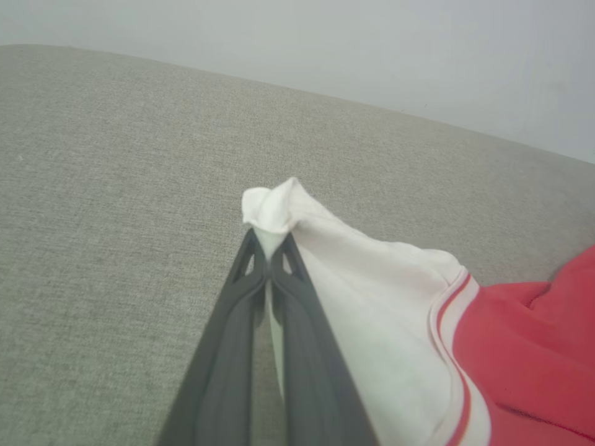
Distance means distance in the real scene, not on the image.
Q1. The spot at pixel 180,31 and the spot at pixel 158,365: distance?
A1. 55.5 centimetres

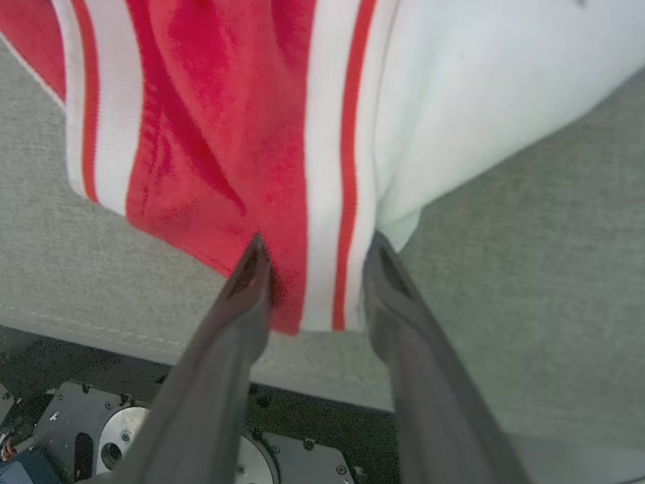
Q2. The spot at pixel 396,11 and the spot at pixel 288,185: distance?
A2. 5.0 centimetres

